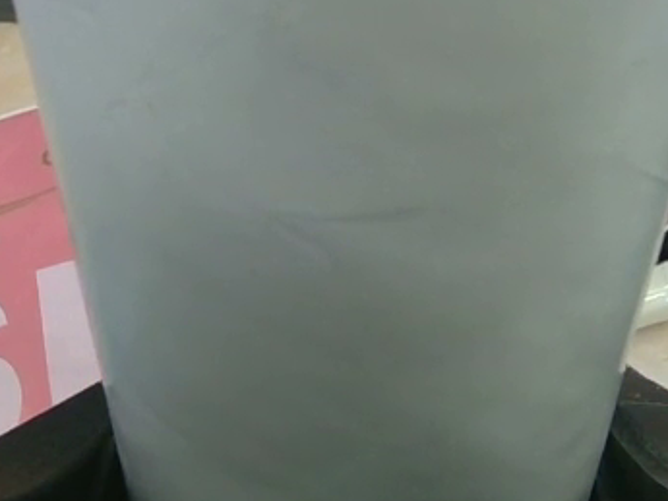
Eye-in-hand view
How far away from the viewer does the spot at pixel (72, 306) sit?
41.8 cm
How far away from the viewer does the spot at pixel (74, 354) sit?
40.0 cm
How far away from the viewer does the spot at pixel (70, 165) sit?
6.6 cm
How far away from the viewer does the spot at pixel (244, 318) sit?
6.6 cm
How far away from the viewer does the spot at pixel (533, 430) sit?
7.3 cm
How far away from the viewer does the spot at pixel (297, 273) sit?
6.2 cm
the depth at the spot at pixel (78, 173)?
6.6 cm
